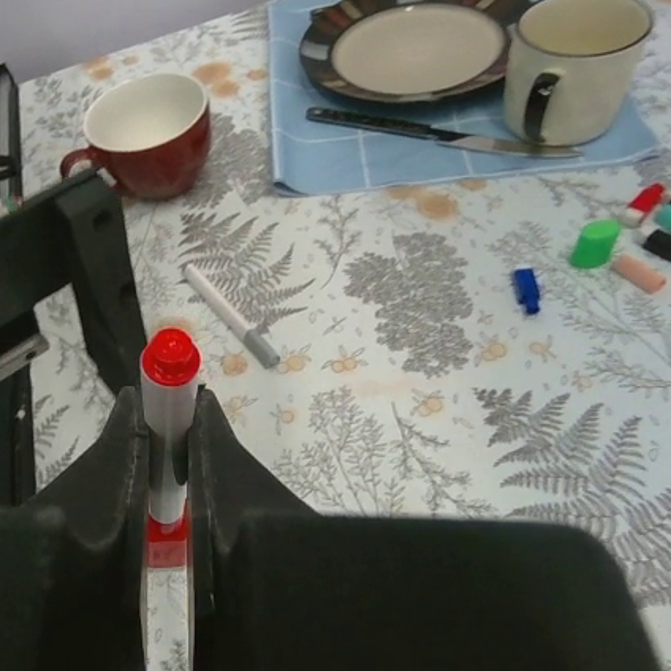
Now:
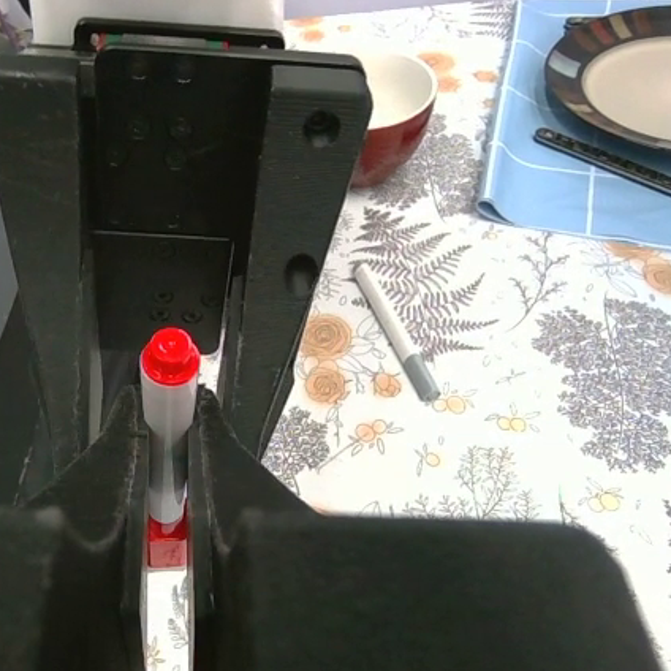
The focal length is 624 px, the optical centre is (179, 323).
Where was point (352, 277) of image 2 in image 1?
[183, 279]
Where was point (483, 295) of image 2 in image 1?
[297, 262]
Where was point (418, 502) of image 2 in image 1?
[283, 457]
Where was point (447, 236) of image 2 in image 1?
[256, 220]
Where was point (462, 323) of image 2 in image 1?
[285, 291]
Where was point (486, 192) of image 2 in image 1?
[277, 174]
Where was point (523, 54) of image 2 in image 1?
[281, 49]
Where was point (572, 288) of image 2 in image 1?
[366, 236]
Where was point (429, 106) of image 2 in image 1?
[204, 115]
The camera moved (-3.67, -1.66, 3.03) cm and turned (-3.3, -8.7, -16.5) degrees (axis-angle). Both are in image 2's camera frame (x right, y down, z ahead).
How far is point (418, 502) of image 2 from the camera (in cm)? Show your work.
Match in image 1: (283, 457)
Lens distortion: small
With the camera's turn undone = (283, 457) rotated by (3.3, 8.7, 16.5) degrees = (342, 462)
Parallax in x = 342 - 418 = -76 px
Pixels from centre = 342 - 179 = 163 px
Depth = (focal length * move right - pixels from centre * move ahead) / parallax = (624 * (-3.67) - 163 * 3.03) / (-76) = (-2290.08 - 493.89) / (-76) = -2783.97 / (-76) = 36.6 cm
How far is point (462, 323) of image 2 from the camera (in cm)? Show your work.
Match in image 1: (285, 291)
Lens distortion: small
With the camera's turn undone = (285, 291) rotated by (3.3, 8.7, 16.5) degrees = (395, 300)
Parallax in x = 395 - 462 = -67 px
Pixels from centre = 395 - 179 = 216 px
Depth = (focal length * move right - pixels from centre * move ahead) / parallax = (624 * (-3.67) - 216 * 3.03) / (-67) = (-2290.08 - 654.48) / (-67) = -2944.56 / (-67) = 43.9 cm
